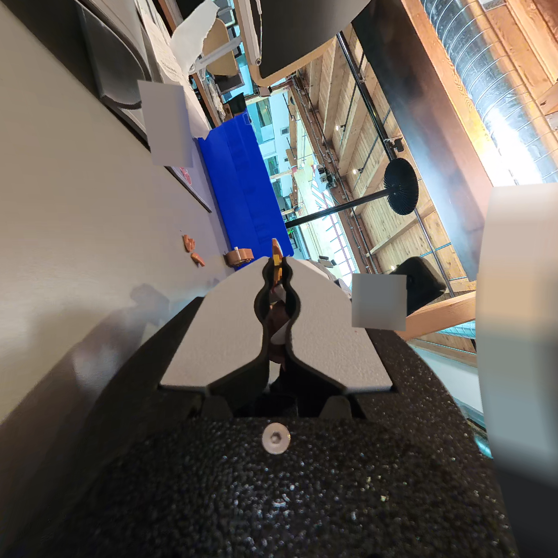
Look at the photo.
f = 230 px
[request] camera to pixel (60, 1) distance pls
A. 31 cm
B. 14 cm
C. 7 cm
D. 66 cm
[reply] B
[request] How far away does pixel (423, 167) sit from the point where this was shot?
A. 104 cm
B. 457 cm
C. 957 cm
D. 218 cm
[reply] D
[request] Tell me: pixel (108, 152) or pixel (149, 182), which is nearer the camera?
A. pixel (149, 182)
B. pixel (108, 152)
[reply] B
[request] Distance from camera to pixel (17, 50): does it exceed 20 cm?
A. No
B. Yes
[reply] A
